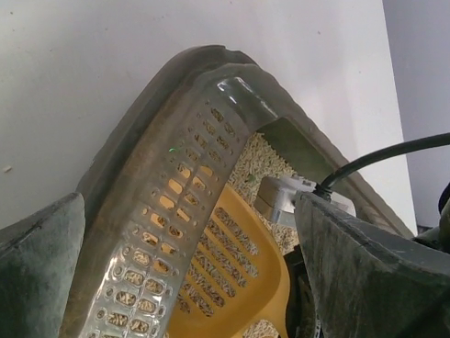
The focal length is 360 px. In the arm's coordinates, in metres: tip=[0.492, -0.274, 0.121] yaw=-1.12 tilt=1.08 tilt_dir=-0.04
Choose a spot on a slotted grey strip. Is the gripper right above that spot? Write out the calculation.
Slotted grey strip: at (159, 239)
Spot straight below the gripper: (142, 195)
Gap right in the image ≈ 0.010 m
Gap up in the image ≈ -0.023 m
Image right, in the arm's axes = (cos(yaw), sin(yaw)) = (cos(-1.12), sin(-1.12)) = (0.436, -0.900)
Image up, in the arm's axes = (-sin(yaw), cos(yaw)) = (0.900, 0.436)
Move = gap right × image right + gap up × image up = 0.010 × (0.436, -0.900) + (-0.023) × (0.900, 0.436) = (-0.016, -0.019) m
New position = tip + move = (0.492, -0.274) + (-0.016, -0.019) = (0.476, -0.293) m
Length of the move = √((-0.016)² + (-0.019)²) = 0.025 m
Lined up (within 0.02 m)? 0.025 ≥ 0.02, so no
